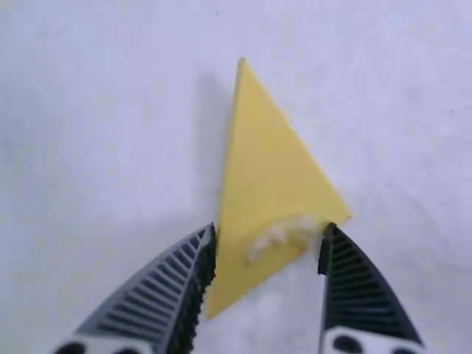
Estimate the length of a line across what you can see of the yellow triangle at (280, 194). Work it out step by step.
Actual size ≈ 4.9 cm
Endpoints: (222, 187), (344, 203)
Size in the image = √((344 - 222)² + (203 - 187)²) = 123 px
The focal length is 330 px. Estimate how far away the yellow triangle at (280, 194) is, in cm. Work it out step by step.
Distance = focal length · actual size / size in the image = 330 · 4.9 / 123 = 13.1 cm
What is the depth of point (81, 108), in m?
0.133
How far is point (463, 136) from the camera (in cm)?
12.5
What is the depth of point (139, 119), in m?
0.132
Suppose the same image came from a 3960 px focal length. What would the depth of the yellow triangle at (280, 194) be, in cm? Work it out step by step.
Distance = focal length · actual size / size in the image = 3960 · 4.9 / 123 = 157.8 cm
